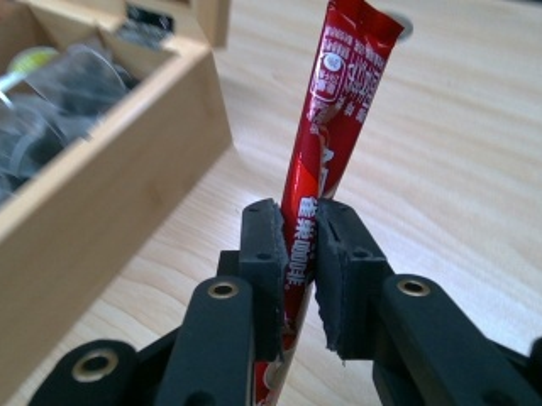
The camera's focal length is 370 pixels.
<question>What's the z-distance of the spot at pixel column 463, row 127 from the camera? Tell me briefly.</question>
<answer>That's 24.7 centimeters.</answer>
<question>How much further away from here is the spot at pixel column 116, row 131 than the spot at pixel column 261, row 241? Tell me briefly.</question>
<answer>8.3 centimeters.</answer>
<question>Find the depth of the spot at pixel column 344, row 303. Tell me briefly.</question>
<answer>I'd estimate 7.5 centimeters.</answer>
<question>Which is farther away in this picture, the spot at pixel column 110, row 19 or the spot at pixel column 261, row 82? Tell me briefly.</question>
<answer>I think the spot at pixel column 261, row 82.</answer>
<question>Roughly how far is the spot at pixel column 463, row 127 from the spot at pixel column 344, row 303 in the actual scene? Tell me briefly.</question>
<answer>~21.7 centimeters</answer>
